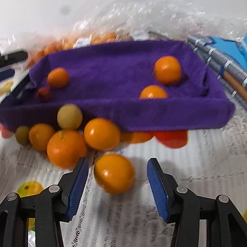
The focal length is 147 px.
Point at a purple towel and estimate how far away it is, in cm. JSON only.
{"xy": [114, 64], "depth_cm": 27.7}
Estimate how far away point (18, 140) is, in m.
0.162
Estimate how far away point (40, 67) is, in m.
0.279
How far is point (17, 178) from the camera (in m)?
0.139
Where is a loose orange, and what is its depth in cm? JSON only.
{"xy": [114, 173], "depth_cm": 10.8}
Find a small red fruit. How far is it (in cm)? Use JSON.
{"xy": [43, 94], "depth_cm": 21.1}
